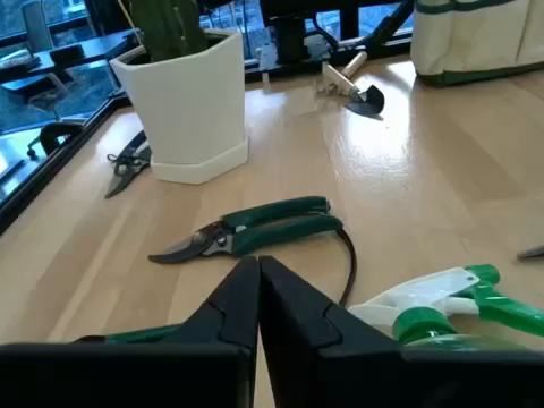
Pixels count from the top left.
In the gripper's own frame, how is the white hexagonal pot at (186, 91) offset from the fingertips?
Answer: 4.5 cm left, 4.0 cm up, 27.6 cm forward
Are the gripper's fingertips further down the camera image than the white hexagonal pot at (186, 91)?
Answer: yes
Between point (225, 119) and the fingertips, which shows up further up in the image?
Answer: point (225, 119)
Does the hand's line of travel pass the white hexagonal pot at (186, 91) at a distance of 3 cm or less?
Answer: no
